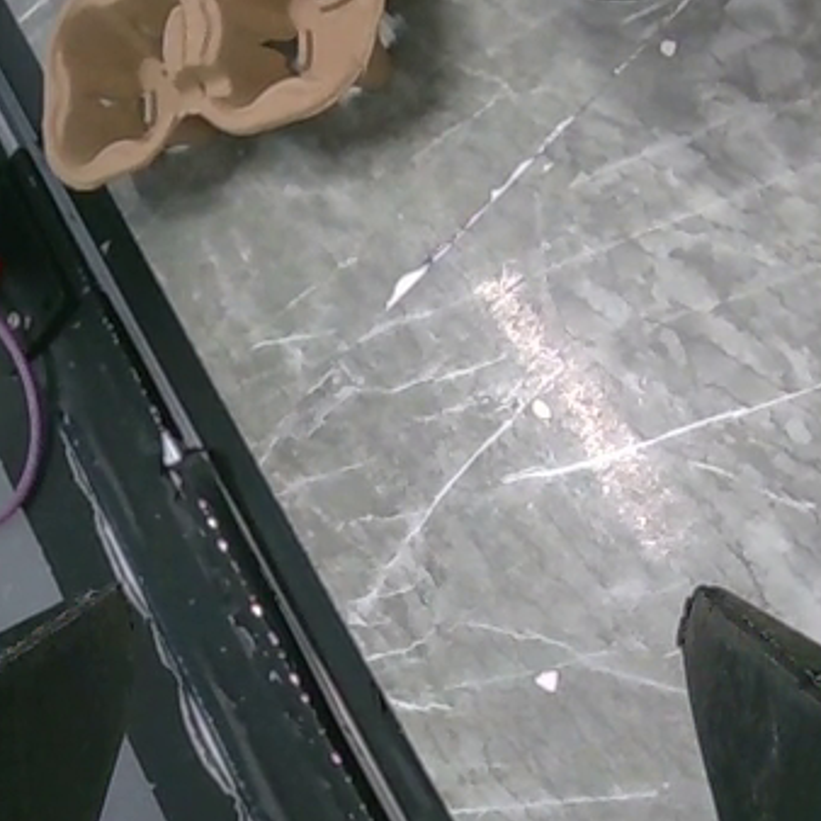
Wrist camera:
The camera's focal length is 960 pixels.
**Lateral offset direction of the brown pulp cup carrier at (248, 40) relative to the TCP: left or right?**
left

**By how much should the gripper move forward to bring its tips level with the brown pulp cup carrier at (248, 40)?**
~0.354 meters

